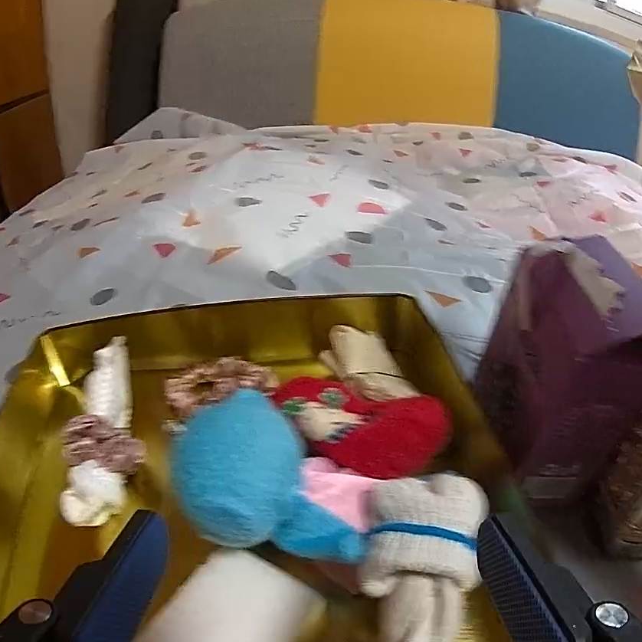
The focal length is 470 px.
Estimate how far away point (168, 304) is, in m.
0.40
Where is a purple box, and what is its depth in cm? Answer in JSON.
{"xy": [569, 368], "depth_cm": 19.4}
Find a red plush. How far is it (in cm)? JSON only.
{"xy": [394, 437], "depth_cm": 23.6}
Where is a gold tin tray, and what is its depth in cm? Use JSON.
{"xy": [16, 551], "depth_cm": 22.5}
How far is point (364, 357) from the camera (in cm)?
31.8
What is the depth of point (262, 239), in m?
0.47
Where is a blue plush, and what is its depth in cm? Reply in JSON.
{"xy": [237, 454], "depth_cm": 19.5}
